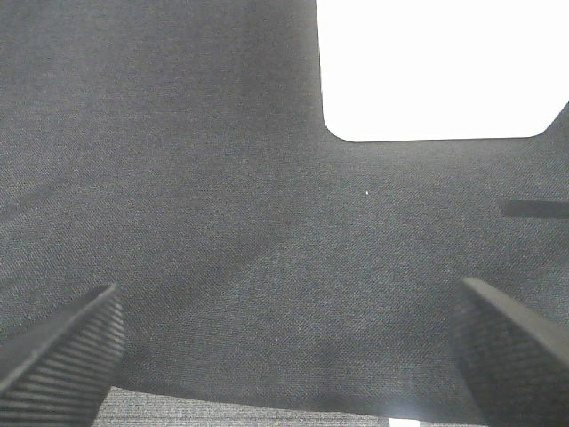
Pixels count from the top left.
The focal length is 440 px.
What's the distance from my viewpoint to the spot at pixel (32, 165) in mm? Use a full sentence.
The distance from the camera to the spot at pixel (32, 165) is 435 mm.
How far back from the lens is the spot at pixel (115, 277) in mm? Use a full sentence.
The spot at pixel (115, 277) is at a depth of 370 mm.
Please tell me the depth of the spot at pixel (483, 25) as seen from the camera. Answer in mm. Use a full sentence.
The distance between the lens and the spot at pixel (483, 25) is 314 mm.
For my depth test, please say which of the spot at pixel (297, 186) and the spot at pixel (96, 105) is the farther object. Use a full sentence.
Of the spot at pixel (297, 186) and the spot at pixel (96, 105), the one with the larger depth is the spot at pixel (96, 105).
